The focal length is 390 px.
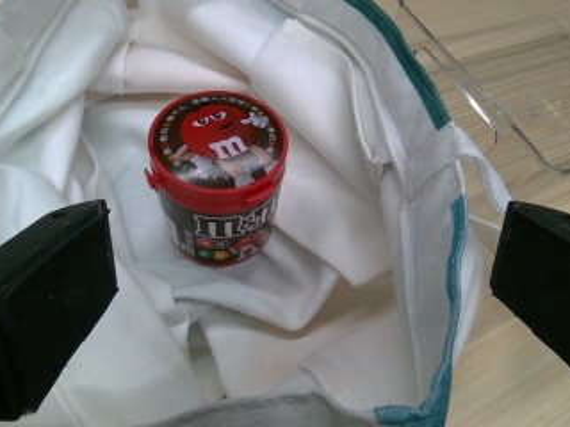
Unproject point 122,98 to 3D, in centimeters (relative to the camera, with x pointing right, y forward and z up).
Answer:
(-11.7, 27.5, 8.3)

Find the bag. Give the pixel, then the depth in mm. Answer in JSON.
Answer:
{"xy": [398, 203], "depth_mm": 181}

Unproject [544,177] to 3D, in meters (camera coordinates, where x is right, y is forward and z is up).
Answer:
(0.202, 0.304, 0.029)

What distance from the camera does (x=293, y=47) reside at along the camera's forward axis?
25.8 centimetres

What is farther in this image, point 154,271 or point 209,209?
point 154,271

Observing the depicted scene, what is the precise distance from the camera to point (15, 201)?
0.18 metres

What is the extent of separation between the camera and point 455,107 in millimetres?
328

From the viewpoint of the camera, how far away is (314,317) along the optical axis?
0.22 meters

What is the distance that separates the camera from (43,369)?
0.07 metres

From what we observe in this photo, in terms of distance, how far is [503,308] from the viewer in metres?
0.24

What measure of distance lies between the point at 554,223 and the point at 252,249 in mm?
155

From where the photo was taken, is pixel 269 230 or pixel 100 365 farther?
pixel 269 230

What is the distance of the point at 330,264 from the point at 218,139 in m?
0.09

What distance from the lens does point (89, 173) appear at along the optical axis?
24.0 centimetres

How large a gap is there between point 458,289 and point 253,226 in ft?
0.33

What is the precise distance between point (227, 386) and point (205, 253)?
67mm

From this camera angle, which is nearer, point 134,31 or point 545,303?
point 545,303

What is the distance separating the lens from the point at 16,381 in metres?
0.06
